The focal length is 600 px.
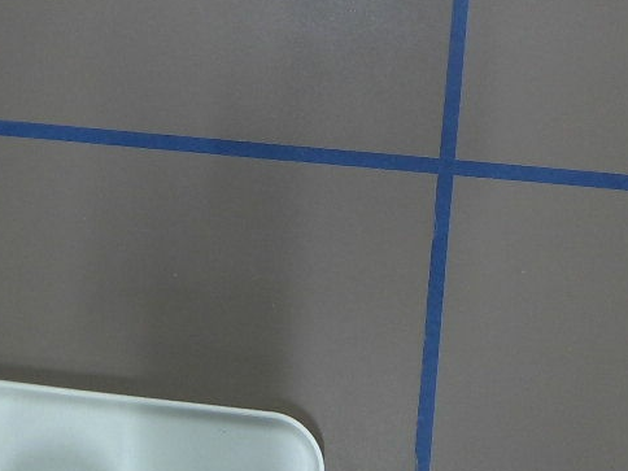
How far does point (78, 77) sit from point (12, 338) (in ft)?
0.571

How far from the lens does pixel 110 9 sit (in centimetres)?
39.0

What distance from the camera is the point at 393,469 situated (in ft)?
1.243

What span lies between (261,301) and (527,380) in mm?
175

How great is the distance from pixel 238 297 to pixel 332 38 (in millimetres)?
179

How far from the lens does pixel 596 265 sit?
0.380 m

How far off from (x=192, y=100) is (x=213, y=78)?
0.065ft

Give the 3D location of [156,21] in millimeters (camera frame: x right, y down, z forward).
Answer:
(-104, -141, 389)

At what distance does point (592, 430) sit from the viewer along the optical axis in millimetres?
377

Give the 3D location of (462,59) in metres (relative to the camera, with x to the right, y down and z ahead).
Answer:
(0.096, -0.114, 0.384)

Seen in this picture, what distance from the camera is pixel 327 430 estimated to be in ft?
1.247

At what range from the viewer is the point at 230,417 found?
14.85 inches

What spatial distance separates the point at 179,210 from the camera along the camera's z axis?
0.386 m

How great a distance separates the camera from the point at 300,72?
38.7cm

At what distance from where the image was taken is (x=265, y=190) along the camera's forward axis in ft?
1.264

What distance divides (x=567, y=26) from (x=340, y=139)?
164 mm

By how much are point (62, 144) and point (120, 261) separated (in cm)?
8.5

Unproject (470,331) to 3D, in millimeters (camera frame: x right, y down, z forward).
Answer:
(99, 61, 380)
